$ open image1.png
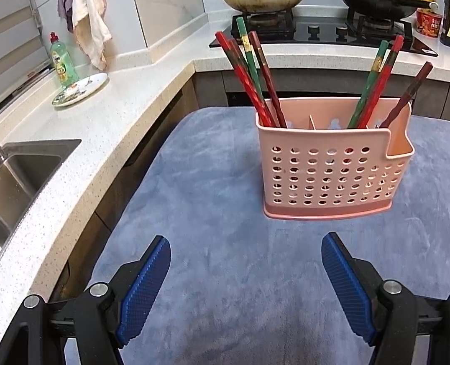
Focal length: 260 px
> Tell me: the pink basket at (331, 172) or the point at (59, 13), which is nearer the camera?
The pink basket at (331, 172)
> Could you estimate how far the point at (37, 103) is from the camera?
~28.8 in
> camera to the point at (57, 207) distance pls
~13.3 in
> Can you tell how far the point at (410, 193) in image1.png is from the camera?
~12.5 in
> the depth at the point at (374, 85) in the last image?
~9.2 in
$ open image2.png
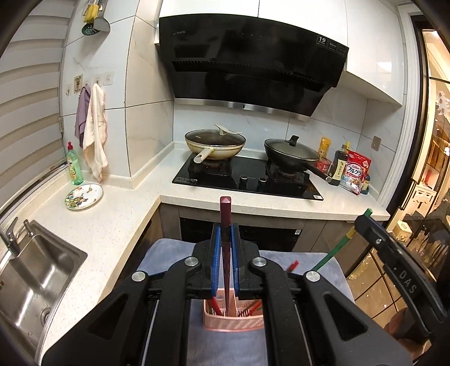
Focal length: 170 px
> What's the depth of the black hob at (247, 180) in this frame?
~34.6 in
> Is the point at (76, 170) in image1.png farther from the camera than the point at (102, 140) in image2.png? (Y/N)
N
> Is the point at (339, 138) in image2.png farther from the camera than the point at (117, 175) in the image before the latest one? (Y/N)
Y
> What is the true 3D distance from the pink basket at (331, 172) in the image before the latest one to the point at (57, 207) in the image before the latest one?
~15.3 in
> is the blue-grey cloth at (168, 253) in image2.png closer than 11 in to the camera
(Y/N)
N
